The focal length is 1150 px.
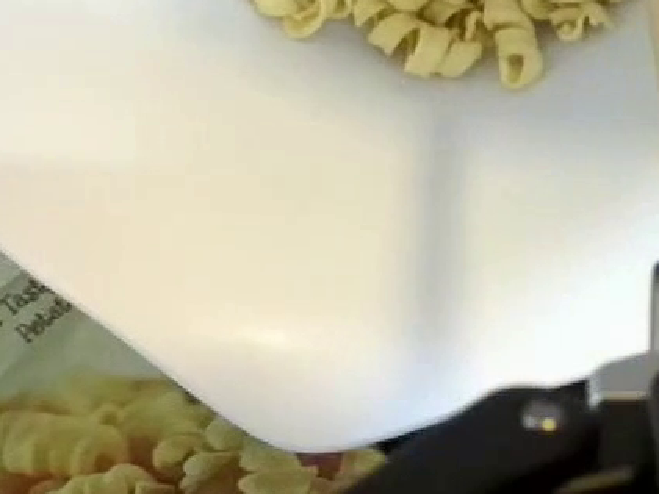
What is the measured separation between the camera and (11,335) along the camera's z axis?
457 mm

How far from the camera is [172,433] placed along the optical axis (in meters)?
0.470

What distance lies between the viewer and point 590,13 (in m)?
0.318

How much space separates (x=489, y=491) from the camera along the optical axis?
0.352 feet

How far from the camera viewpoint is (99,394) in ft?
1.543

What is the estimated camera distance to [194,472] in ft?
1.576
